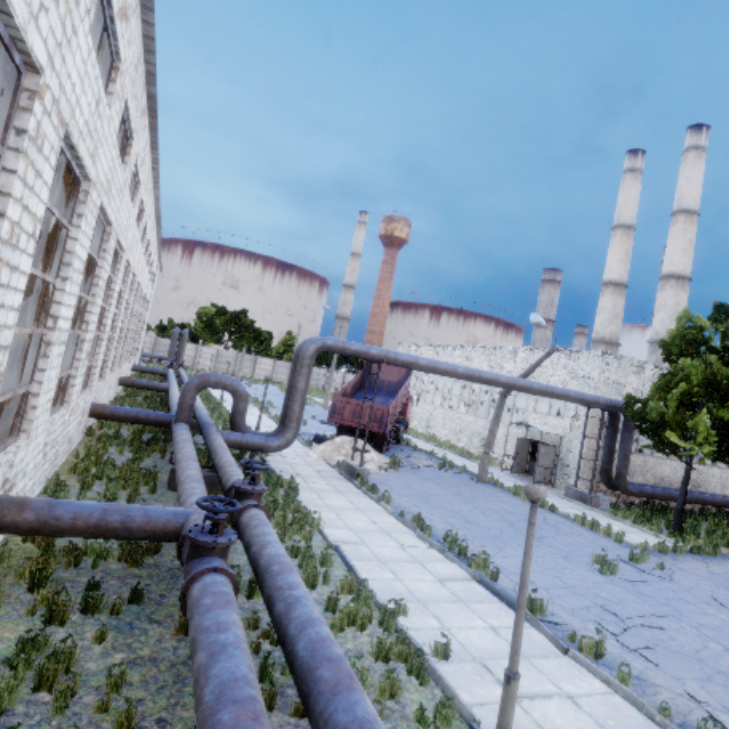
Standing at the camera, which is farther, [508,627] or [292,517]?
[292,517]

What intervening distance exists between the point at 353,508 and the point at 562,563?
6.38m

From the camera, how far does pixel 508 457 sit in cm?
3106

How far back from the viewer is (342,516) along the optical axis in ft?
50.5

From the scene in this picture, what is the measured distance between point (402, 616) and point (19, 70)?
32.7 ft

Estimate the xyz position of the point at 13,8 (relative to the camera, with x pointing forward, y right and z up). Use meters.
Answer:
(4.76, -3.29, 3.35)

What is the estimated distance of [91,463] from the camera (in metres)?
14.7

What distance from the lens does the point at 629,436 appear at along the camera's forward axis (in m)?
25.4

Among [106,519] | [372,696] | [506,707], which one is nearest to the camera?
[506,707]

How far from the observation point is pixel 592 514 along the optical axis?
2307 cm

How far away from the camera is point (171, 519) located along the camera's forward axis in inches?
359

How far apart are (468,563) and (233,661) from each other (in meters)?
8.94

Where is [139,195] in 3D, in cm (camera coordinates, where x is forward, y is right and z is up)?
(1924, -843, 640)

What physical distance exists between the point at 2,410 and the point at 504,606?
35.9 feet

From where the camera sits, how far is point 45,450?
39.8ft

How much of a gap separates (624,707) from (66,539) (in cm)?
1020

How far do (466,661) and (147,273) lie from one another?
3401cm

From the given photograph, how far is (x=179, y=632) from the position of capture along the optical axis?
7763mm

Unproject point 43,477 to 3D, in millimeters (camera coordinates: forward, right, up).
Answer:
(12799, -7717, -2700)

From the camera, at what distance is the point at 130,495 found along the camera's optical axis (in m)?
13.0

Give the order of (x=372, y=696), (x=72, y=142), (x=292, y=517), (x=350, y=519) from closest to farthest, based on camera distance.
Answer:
(x=372, y=696) < (x=72, y=142) < (x=292, y=517) < (x=350, y=519)

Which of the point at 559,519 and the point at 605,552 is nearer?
the point at 605,552

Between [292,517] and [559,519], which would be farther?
[559,519]
